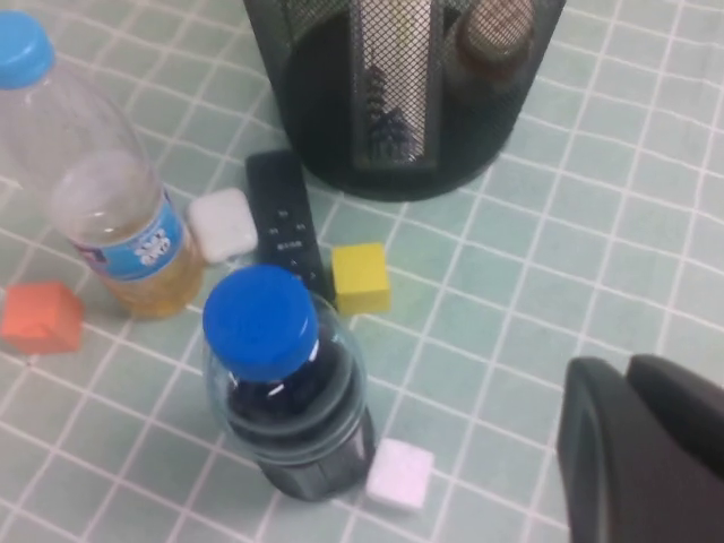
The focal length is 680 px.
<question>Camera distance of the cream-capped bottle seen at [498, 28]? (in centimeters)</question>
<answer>38.5 centimeters</answer>
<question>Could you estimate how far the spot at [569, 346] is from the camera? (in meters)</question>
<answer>0.462 meters</answer>
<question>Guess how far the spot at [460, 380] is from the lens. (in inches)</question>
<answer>18.0 inches</answer>
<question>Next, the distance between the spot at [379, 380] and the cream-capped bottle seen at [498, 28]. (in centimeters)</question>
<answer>22.9 centimeters</answer>
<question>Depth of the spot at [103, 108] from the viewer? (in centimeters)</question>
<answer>33.1 centimeters</answer>
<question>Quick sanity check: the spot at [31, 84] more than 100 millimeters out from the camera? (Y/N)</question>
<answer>Y</answer>
